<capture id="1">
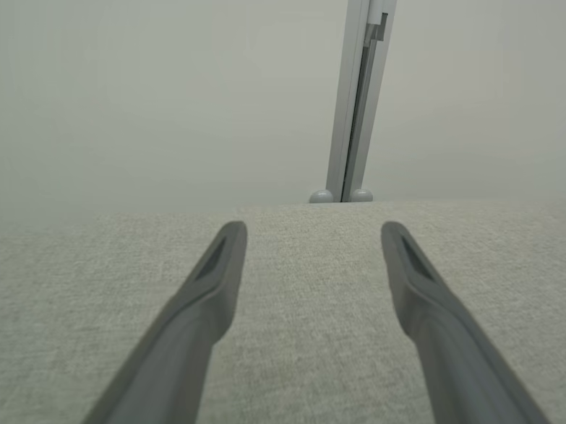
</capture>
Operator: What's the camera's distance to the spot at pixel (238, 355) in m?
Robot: around 0.148 m
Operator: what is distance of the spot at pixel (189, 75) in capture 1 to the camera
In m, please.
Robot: around 0.466 m
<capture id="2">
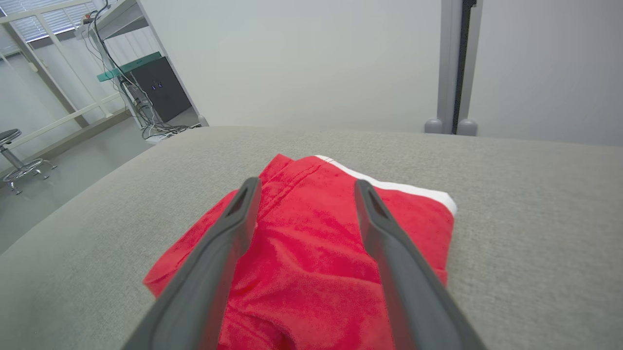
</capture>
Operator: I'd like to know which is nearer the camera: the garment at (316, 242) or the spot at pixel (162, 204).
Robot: the garment at (316, 242)
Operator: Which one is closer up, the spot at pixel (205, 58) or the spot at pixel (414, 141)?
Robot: the spot at pixel (414, 141)
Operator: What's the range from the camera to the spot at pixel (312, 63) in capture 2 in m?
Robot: around 0.665 m
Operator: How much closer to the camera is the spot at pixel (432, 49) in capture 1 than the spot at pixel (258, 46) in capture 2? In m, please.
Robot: 0.238 m
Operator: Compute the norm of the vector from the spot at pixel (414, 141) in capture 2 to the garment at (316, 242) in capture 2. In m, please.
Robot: around 0.233 m
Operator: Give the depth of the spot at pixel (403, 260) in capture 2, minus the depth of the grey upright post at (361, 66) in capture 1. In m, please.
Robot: -0.428 m
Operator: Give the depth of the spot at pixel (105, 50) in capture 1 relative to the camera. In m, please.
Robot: around 0.442 m
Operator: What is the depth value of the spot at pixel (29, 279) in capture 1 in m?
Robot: around 0.201 m
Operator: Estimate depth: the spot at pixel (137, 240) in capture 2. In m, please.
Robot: around 0.273 m
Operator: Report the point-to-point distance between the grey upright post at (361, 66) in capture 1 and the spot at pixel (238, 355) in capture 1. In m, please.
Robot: around 0.460 m
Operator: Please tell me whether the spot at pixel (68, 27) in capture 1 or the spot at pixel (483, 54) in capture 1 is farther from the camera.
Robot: the spot at pixel (483, 54) in capture 1
